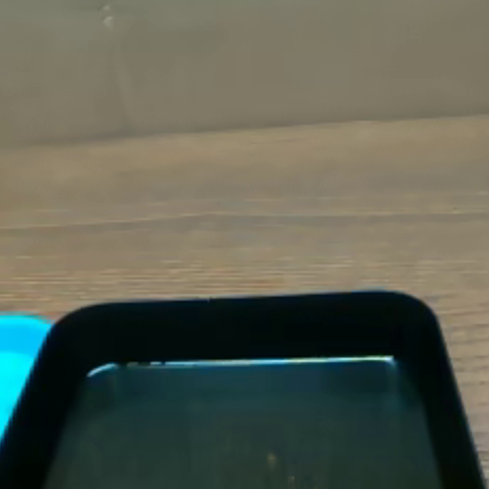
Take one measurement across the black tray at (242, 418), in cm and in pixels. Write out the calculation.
Physical size: about 18.8 cm
Opposite edges: (11, 418), (464, 418)
Size in the image = 464 - 11 = 453 px
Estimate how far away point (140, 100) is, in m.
0.63
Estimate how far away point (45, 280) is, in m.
0.46
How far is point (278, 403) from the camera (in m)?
0.33
